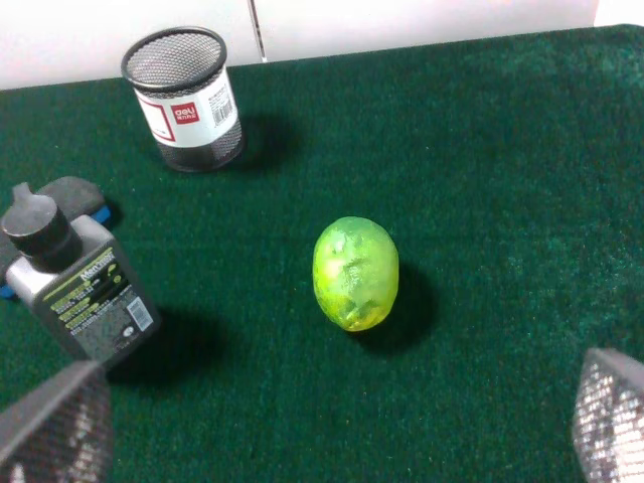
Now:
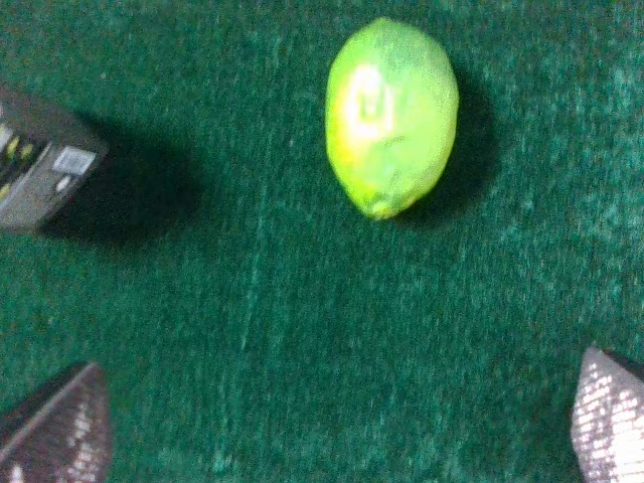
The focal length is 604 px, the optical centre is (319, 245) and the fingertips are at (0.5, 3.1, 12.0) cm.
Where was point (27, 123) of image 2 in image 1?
[123, 259]
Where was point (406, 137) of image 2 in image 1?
[362, 260]
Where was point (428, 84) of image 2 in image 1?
[374, 235]
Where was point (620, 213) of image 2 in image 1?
[536, 337]
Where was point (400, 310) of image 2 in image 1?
[378, 415]
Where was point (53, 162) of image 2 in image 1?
[128, 303]
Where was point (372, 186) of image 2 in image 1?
[343, 295]
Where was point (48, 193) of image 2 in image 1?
[117, 335]
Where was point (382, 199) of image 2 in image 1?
[352, 307]
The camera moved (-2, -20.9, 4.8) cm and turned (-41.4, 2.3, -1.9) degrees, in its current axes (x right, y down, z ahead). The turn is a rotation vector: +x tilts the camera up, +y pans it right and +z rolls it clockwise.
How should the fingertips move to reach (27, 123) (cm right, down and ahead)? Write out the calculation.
In image 1: (123, 259)
Lens distortion: small
Without the rotation = (123, 259) rotated by (41.4, -2.3, 1.9) degrees = (36, -279)
Parallax in y = -279 - 123 = -402 px
Pixels from centre = -279 - 245 = -524 px
Depth = (focal length * move down - pixels from centre * move ahead) / parallax = (604 * (-20.9) - (-524) * 4.8) / (-402) = (-12623.6 - (-2515.2)) / (-402) = -10108.4 / (-402) = 25.1 cm
Right of the camera ≈ -12.0 cm
Down from the camera ≈ -5.0 cm
From the fingertips = (right, down, depth) - fingertips = (-12.0, -5.0, 25.1) - (0.5, 3.1, 12.0) = (-12.5, -8.1, 13.1) cm
Would the fingertips close on that exact spot? no
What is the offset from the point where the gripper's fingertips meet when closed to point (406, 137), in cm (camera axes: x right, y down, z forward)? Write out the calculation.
In image 1: (362, 260)
Lens distortion: small
Without the rotation = (362, 260) rotated by (41.4, -2.3, 1.9) degrees = (354, -259)
Parallax in y = -259 - 137 = -396 px
Pixels from centre = -259 - 245 = -504 px
Depth = (focal length * move down - pixels from centre * move ahead) / parallax = (604 * (-20.9) - (-504) * 4.8) / (-396) = (-12623.6 - (-2419.2)) / (-396) = -10204.4 / (-396) = 25.8 cm
Right of the camera = (x - centre x) * depth / focal length = (406 - 319) * 25.8 / 604 = 3.7 cm
Down from the camera = (y - centre y) * depth / focal length = (137 - 245) * 25.8 / 604 = -4.6 cm
From the fingertips = (right, down, depth) - fingertips = (3.7, -4.6, 25.8) - (0.5, 3.1, 12.0) = (3.2, -7.7, 13.8) cm
Would the fingertips close on that exact spot? no
